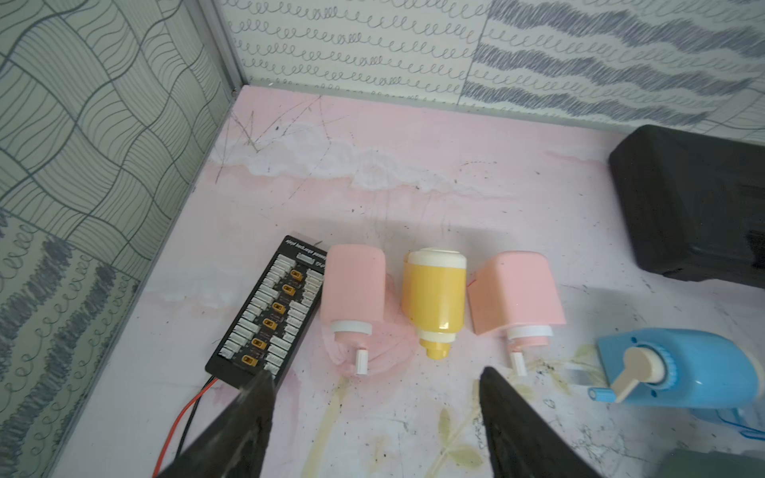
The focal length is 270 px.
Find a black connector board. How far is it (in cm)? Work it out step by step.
Position in the image: (268, 314)
Edge pixels: (246, 299), (304, 335)
Span in pixels = √((304 - 246)² + (335 - 299)²) = 68 px
True span ≈ 7.0 cm
Distance from the camera = focal length · true span / span in pixels = 270 · 7.0 / 68 = 27.8 cm
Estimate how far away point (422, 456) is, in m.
0.238
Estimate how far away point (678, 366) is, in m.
0.210
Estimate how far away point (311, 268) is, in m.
0.291
